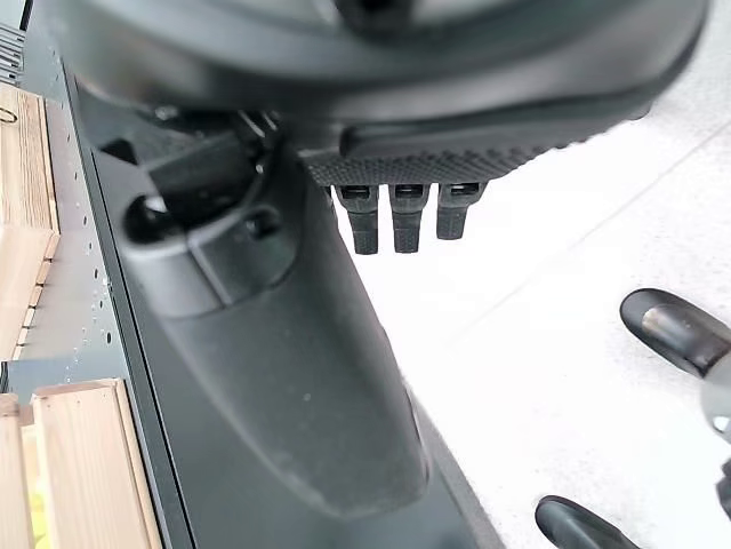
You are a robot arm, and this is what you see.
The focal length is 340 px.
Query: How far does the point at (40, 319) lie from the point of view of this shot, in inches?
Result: About 22.1 in
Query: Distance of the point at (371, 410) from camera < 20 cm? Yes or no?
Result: Yes
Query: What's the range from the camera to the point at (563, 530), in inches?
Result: About 19.1 in
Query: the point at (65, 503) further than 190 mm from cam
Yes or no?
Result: Yes
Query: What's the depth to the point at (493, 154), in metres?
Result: About 0.066 m
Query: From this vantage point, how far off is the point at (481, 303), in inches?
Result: About 22.3 in
